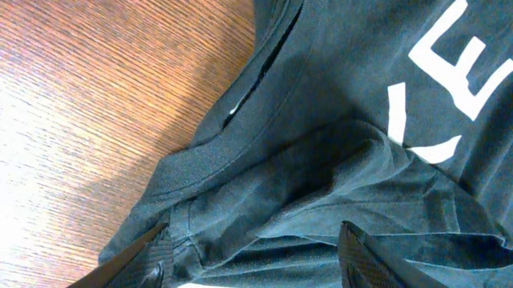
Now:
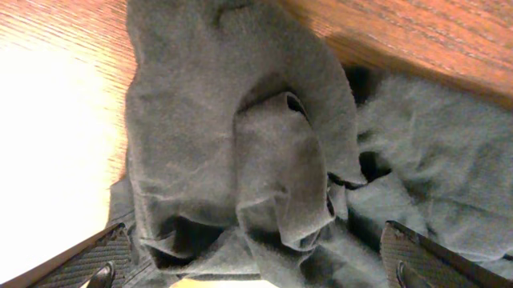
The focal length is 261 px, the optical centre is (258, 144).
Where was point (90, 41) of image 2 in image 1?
[158, 69]
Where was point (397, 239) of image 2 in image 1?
on the gripper
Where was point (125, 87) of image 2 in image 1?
[177, 113]
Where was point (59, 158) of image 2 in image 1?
[85, 177]
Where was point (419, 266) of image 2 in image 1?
on the gripper
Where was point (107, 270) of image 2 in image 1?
on the gripper
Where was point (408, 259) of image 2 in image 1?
on the gripper
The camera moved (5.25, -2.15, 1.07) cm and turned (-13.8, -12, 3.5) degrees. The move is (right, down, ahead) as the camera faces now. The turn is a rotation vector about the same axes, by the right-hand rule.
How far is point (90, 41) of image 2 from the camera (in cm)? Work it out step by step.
In image 1: (158, 69)
Lens distortion: small
Corrected for the turn = (158, 69) rotated by (13.8, 12, -3.5) degrees = (204, 7)
Disparity in x = 204 - 90 = 114 px
Pixels from centre = 204 - 258 = -54 px
Depth = (focal length * move right - pixels from centre * move ahead) / disparity = (261 * 5.25 - (-54) * 1.07) / 114 = (1370.25 - (-57.78)) / 114 = 1428.03 / 114 = 12.5 cm
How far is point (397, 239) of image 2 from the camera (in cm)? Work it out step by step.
In image 1: it moves with the camera, so can't triangulate
Depth ~ 8.5 cm
